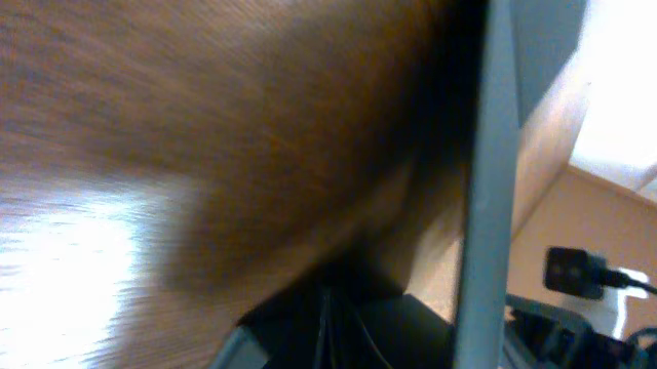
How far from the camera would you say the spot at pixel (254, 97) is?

The spot at pixel (254, 97) sits about 8.1 cm away.

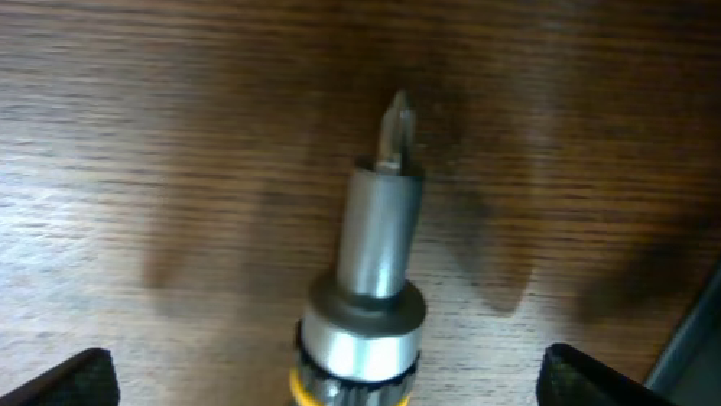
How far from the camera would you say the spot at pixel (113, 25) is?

The spot at pixel (113, 25) sits about 7.2 cm away.

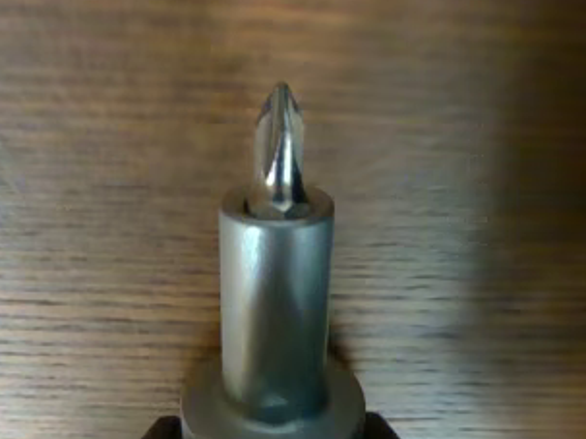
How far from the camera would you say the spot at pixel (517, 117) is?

The spot at pixel (517, 117) sits about 8.0 cm away.

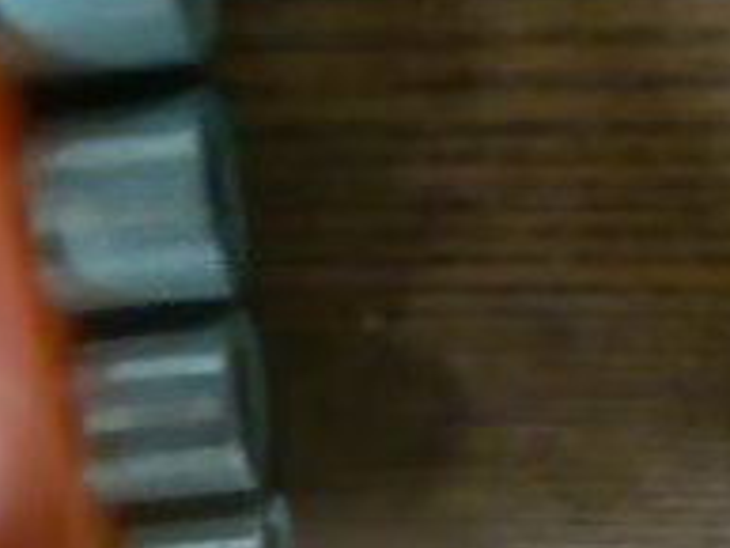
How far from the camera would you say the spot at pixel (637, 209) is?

The spot at pixel (637, 209) sits about 8.5 cm away.

